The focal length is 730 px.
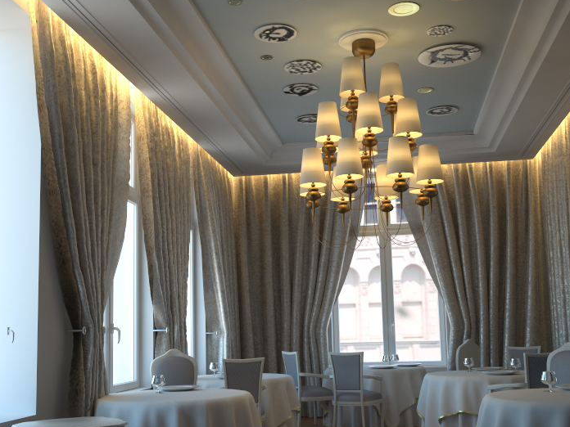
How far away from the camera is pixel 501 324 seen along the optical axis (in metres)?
11.6

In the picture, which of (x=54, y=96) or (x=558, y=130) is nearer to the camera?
(x=54, y=96)

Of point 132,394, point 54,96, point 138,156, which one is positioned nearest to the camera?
point 54,96

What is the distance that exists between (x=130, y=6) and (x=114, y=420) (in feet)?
10.8

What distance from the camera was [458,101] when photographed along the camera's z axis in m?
9.57

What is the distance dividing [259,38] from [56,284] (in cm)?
310

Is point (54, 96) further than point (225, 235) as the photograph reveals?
No

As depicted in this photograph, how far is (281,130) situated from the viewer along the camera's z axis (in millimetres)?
10697

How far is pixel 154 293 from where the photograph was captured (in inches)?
333

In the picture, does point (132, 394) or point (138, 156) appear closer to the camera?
point (132, 394)

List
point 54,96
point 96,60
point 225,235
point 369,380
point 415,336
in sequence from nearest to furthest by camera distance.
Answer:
point 54,96, point 96,60, point 369,380, point 225,235, point 415,336

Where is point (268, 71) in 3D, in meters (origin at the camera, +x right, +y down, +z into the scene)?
(-0.19, -1.61, 8.29)

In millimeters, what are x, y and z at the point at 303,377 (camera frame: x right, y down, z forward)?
(302, 2695, 11834)

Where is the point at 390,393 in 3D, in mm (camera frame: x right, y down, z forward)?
(1452, 2480, 9945)

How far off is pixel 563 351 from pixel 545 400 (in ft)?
5.61

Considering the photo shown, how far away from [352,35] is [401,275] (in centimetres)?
1206

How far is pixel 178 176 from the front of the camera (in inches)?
376

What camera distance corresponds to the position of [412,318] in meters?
18.4

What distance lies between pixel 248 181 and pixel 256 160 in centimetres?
121

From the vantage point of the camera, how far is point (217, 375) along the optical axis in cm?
886

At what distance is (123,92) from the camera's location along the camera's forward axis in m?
7.98

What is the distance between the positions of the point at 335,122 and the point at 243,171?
5234 mm

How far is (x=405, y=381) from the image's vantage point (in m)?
10.1
